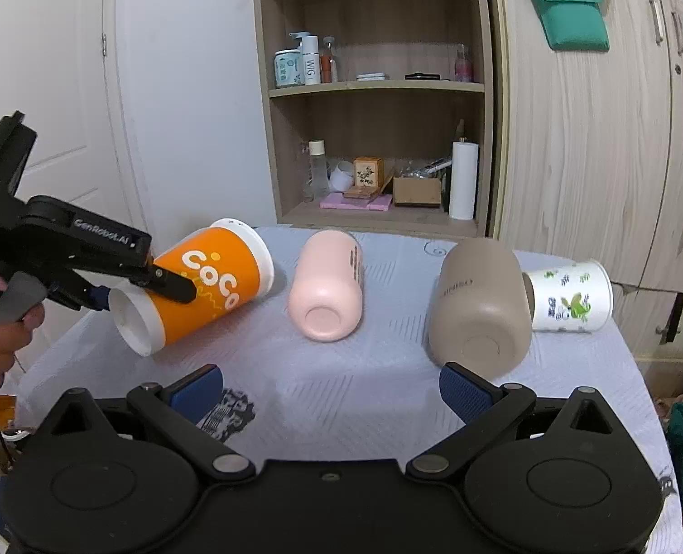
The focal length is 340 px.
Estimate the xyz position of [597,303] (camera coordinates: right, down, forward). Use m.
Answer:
(0.218, 0.020, 0.225)

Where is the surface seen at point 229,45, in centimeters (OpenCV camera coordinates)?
(-36.9, -79.2, 89.6)

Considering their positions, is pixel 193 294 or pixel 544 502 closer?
pixel 544 502

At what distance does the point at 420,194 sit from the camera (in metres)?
0.783

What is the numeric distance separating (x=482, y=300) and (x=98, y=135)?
1.402 meters

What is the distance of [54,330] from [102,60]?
1.057 m

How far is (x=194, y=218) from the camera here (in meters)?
1.291

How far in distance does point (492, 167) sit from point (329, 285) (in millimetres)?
543

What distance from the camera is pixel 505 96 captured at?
48.8 cm

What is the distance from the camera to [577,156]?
0.481 meters

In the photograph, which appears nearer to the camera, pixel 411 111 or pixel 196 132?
pixel 411 111

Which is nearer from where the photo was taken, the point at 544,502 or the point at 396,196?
the point at 544,502

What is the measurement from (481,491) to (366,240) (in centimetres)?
40.5

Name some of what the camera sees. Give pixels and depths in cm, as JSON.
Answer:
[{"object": "desk", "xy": [357, 385], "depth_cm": 23.2}, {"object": "brown tumbler", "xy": [479, 303], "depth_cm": 19.8}, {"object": "pink tumbler", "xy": [329, 290], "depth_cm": 24.9}]

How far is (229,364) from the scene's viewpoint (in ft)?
0.823

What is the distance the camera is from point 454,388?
4.57 inches

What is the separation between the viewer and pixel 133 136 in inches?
44.81

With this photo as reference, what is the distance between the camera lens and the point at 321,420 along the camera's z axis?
205mm
